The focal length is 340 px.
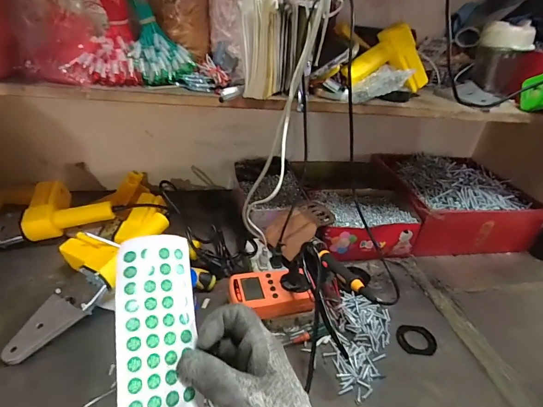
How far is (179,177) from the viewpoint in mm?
799

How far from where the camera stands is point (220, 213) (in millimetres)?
700

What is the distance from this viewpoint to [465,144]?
0.918 m

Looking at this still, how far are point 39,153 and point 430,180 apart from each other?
2.728ft

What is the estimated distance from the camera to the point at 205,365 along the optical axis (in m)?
0.244

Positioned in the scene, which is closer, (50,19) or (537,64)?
(50,19)

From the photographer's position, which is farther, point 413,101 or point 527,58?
point 527,58

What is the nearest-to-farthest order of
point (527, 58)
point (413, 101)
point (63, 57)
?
1. point (63, 57)
2. point (413, 101)
3. point (527, 58)

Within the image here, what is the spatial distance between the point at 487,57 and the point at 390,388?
589 millimetres

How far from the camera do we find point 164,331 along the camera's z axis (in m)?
0.251

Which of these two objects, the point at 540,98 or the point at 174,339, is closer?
the point at 174,339

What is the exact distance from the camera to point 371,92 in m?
0.510

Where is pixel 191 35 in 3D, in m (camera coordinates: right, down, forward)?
(-0.121, -0.256, 0.519)

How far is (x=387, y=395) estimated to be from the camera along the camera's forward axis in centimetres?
44.6

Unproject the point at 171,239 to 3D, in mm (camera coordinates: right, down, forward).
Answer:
(-85, 31, 289)

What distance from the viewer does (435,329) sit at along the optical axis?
540mm

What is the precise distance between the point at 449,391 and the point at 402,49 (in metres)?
0.522

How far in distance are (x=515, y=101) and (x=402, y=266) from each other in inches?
14.62

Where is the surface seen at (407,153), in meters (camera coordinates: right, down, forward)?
(0.344, -0.126, 0.865)

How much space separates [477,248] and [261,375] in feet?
2.199

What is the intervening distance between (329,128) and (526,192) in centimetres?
45.9

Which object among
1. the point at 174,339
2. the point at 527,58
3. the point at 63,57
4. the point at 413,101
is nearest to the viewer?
the point at 174,339

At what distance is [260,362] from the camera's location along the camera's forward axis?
25.3cm
